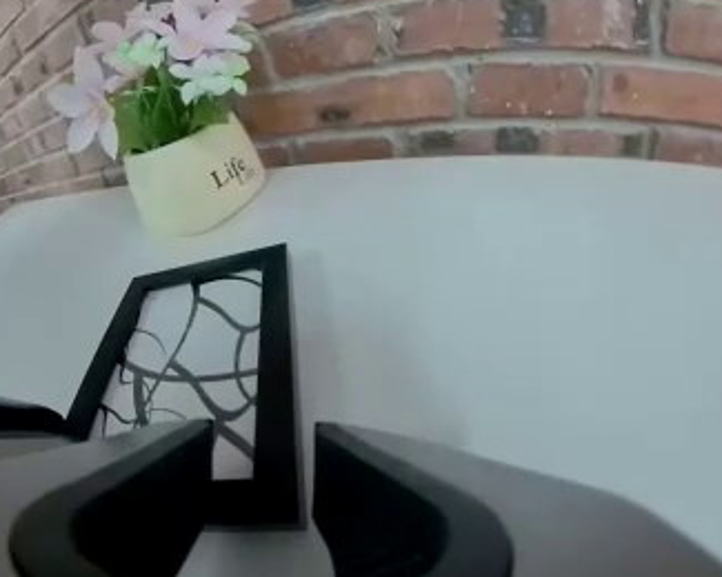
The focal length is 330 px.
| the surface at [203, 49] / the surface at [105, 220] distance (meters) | 0.266 |
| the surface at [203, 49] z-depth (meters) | 0.163 |
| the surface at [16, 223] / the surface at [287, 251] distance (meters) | 0.627 |
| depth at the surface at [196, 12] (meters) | 0.167 |
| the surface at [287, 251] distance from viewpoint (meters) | 0.195 |
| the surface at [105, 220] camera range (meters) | 0.313 |
